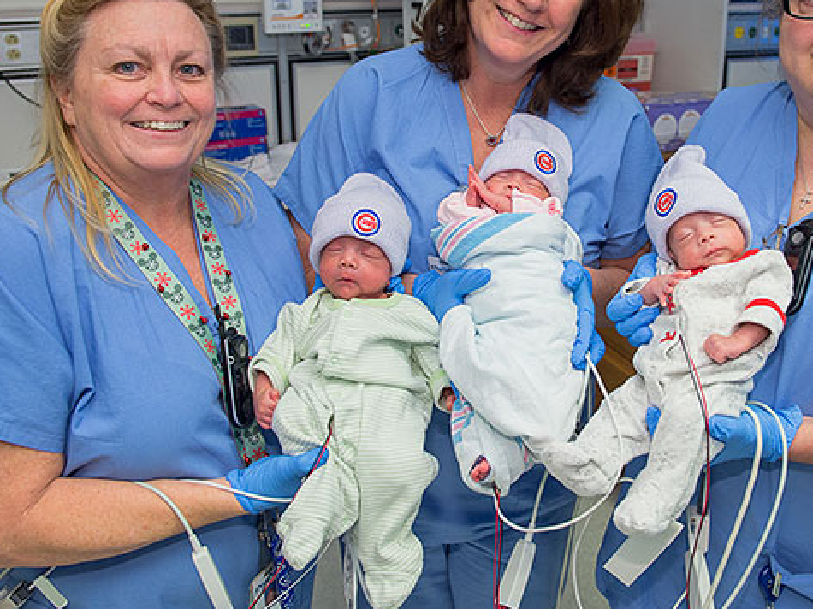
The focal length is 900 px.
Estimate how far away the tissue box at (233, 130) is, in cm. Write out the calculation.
Edge pixels: (206, 146), (268, 146)
Real size: about 22.2 cm
Size in pixels = 268 - 206 = 62 px
Distance from the camera = focal length * real size / size in pixels = 900 * 22.2 / 62 = 322.3 cm
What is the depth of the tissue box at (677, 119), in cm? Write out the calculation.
Edge pixels: (641, 100), (713, 100)
Real size: about 27.3 cm
Size in pixels = 713 - 641 = 72 px
Distance from the camera = focal length * real size / size in pixels = 900 * 27.3 / 72 = 341.2 cm
